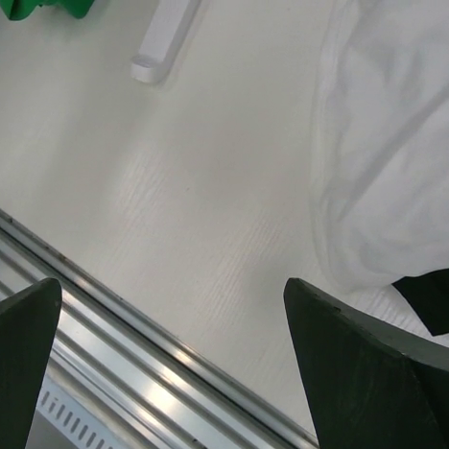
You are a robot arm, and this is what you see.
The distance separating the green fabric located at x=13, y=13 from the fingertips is 35.7 cm.
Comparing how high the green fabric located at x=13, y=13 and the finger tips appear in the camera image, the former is higher.
